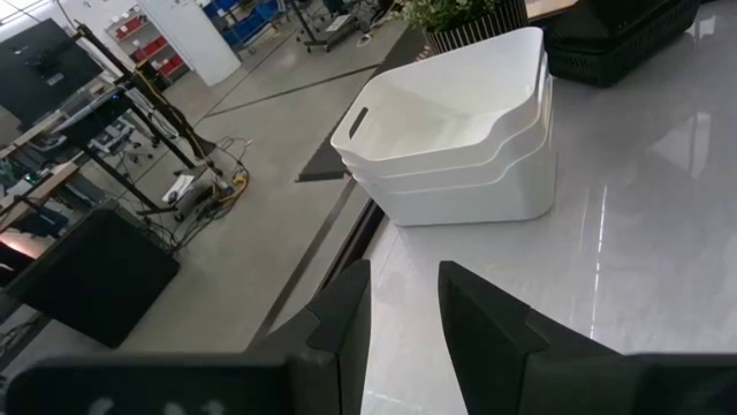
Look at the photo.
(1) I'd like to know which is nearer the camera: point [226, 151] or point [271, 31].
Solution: That would be point [226, 151].
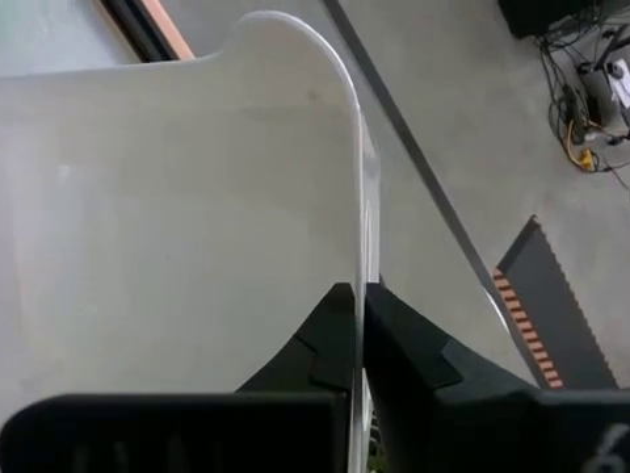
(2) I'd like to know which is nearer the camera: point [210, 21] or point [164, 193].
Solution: That would be point [164, 193].
